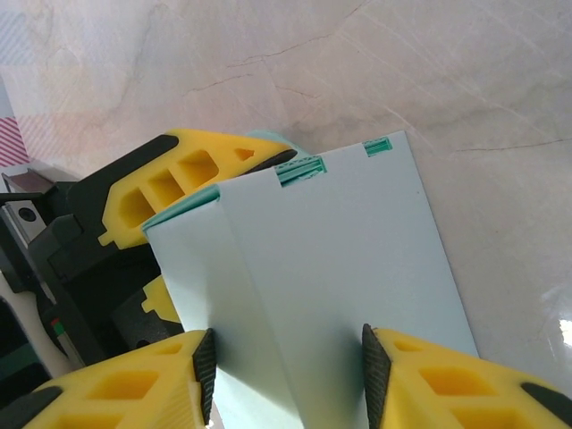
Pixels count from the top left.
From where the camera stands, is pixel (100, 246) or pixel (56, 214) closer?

Pixel (100, 246).

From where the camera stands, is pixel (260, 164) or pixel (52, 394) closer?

Pixel (52, 394).

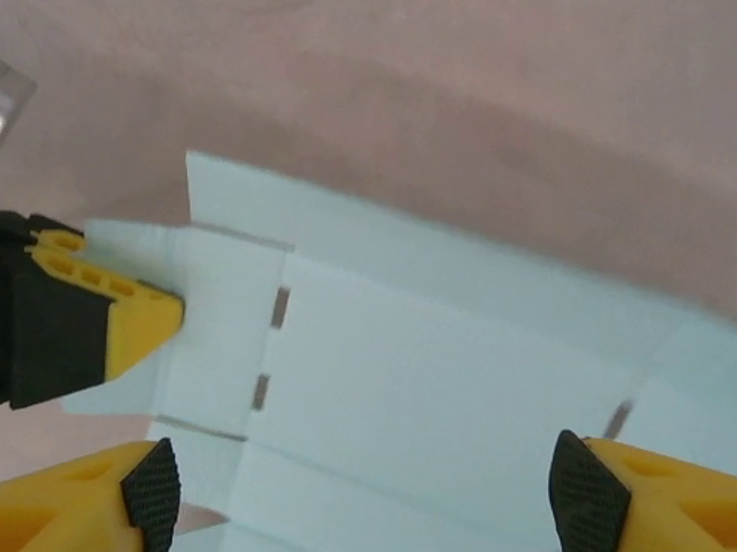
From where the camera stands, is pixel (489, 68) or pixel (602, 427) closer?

Pixel (602, 427).

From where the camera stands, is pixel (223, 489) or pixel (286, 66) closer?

Pixel (223, 489).

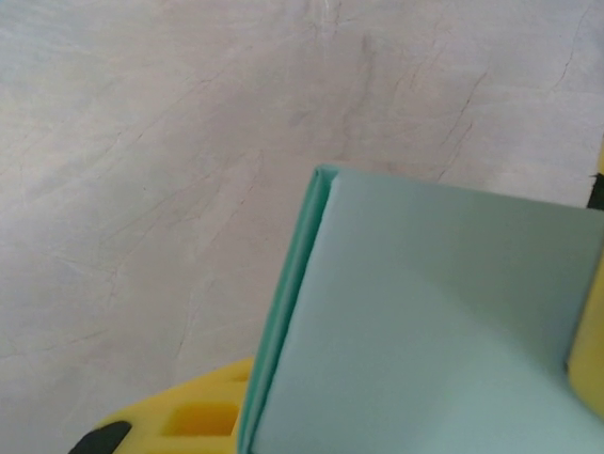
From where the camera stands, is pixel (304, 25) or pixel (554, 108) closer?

Pixel (554, 108).

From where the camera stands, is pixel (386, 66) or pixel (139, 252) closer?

Pixel (139, 252).

